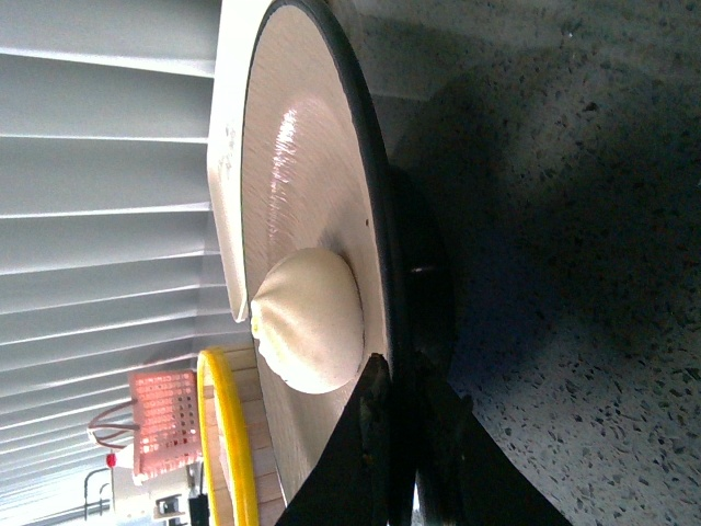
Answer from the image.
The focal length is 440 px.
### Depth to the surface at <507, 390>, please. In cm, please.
~14.9 cm

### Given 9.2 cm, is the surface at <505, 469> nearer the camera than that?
yes

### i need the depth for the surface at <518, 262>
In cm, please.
~14.0 cm

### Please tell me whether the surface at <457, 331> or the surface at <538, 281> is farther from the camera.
the surface at <457, 331>

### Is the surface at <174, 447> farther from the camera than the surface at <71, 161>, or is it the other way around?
the surface at <174, 447>

